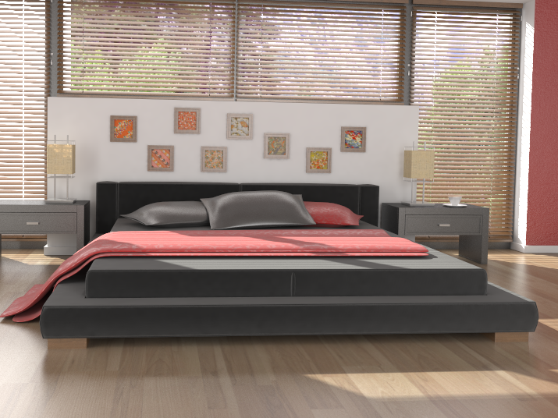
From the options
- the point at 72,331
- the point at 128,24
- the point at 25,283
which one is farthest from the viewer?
the point at 128,24

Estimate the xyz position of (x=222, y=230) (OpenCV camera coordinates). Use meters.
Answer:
(-0.34, 0.13, 4.17)

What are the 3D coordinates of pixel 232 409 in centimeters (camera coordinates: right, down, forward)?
(-15, 66, 231)

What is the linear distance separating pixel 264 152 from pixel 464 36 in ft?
6.61

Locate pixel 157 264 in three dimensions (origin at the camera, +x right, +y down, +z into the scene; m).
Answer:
(-0.56, 0.26, 3.19)

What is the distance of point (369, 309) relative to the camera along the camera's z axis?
3.08m

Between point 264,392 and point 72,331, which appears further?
point 72,331

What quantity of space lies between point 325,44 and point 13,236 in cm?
296

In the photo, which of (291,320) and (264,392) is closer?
(264,392)

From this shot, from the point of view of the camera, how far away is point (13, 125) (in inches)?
210

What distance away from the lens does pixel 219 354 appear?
2894 mm

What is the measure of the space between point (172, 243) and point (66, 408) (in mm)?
1324

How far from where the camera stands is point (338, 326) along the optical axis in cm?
306

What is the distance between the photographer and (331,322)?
305 cm

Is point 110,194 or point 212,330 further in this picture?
point 110,194

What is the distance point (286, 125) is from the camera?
5.41 metres

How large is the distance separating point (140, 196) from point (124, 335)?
7.53 feet

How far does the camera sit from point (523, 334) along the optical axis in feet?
10.6

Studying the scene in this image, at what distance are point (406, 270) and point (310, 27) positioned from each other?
3.05 meters

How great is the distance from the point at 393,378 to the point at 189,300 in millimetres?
924

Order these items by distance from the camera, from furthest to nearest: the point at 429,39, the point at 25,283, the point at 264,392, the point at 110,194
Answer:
the point at 429,39, the point at 110,194, the point at 25,283, the point at 264,392

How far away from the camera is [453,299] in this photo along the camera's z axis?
3.21m

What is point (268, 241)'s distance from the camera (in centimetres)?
368
